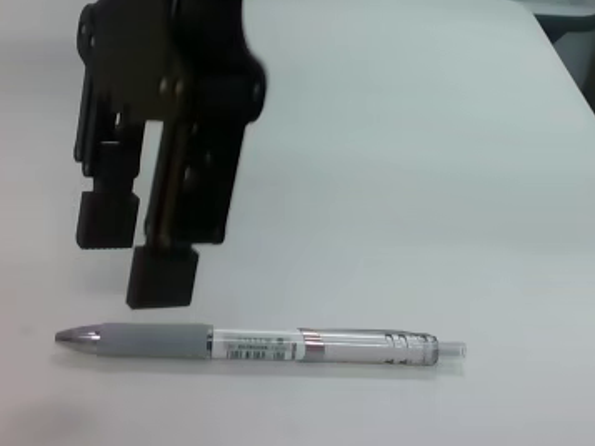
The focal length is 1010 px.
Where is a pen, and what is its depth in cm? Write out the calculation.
Pixel: (259, 345)
Opposite edges: (55, 338), (463, 350)
Apparent span = √((463 - 55)² + (350 - 338)²) = 408 px
Real span ≈ 15.3 cm
Depth = focal length · real span / apparent span = 1010 · 15.3 / 408 = 37.9 cm
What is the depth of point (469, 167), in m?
0.51
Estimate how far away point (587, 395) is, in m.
0.38
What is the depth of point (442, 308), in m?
0.41
